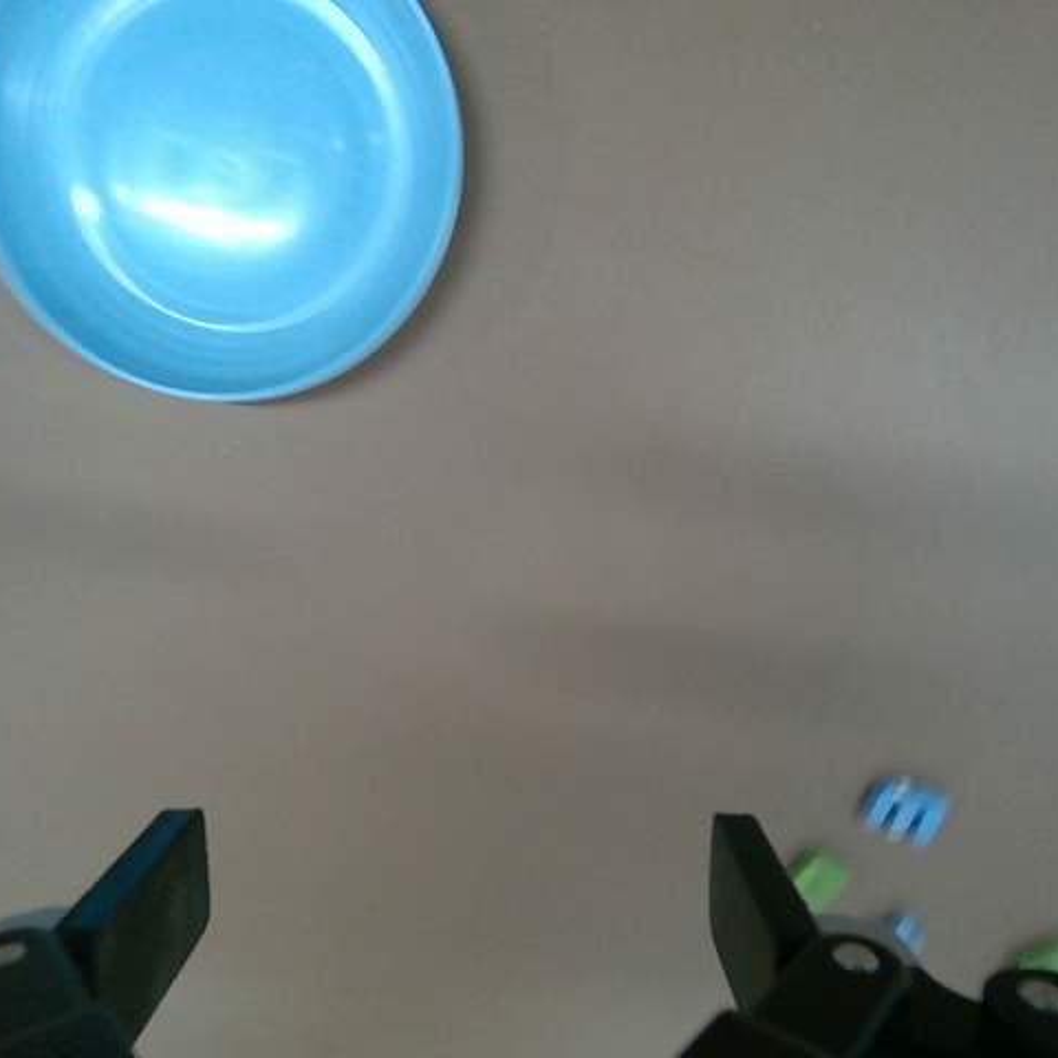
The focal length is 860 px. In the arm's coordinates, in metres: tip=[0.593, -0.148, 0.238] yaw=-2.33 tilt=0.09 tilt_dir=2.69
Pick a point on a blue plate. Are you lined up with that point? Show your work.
Blue plate: pixel (212, 186)
Going straight down, the gripper lands at: (475, 580)
Offset right in the picture ≈ -0.108 m
Offset up in the picture ≈ 0.178 m
Picture right, in the arm's axes = (cos(yaw), sin(yaw)) = (cos(-2.33), sin(-2.33)) = (-0.688, -0.725)
Picture up, in the arm's axes = (-sin(yaw), cos(yaw)) = (0.725, -0.688)
Move = offset right · picture right + offset up · picture up = -0.108 · (-0.688, -0.725) + 0.178 · (0.725, -0.688) = (0.203, -0.044) m
Target = tip + move = (0.593, -0.148) + (0.203, -0.044) = (0.796, -0.192) m
Distance to move = √(0.203² + (-0.044)²) = 0.208 m
Lined up (within 0.02 m)? 0.208 ≥ 0.02, so no
